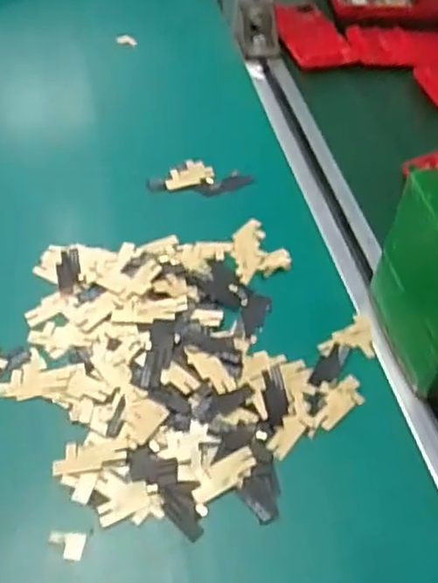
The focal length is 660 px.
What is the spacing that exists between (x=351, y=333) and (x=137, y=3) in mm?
481

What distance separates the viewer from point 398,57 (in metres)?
0.667

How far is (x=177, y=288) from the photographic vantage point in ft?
1.450

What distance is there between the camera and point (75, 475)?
356 millimetres

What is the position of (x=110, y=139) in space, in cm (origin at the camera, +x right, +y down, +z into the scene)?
(-13.5, -18.9, 84.7)

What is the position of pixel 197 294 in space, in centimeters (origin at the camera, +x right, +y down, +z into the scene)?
(-1.4, 0.3, 44.1)

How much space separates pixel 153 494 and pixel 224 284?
156 millimetres

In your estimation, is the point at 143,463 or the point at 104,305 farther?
the point at 104,305

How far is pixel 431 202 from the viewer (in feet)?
1.181

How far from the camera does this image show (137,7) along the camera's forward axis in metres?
0.727

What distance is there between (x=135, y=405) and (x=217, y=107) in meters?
0.514

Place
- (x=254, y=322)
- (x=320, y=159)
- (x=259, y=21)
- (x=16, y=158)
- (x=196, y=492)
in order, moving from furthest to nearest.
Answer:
1. (x=16, y=158)
2. (x=259, y=21)
3. (x=320, y=159)
4. (x=254, y=322)
5. (x=196, y=492)

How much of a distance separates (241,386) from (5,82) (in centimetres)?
52.7

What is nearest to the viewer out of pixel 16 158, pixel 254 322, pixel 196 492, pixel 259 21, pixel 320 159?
pixel 196 492

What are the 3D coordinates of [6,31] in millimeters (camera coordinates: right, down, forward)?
(-215, -262, 697)

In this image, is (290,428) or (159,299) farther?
(159,299)

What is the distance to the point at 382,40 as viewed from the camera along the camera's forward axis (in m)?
0.669

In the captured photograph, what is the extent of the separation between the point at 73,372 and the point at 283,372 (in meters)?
0.127

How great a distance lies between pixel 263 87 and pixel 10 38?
282 millimetres

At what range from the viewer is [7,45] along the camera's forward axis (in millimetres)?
712

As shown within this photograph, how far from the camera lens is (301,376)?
0.407 m

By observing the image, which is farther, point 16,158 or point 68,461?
point 16,158

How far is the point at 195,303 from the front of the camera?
0.438 m
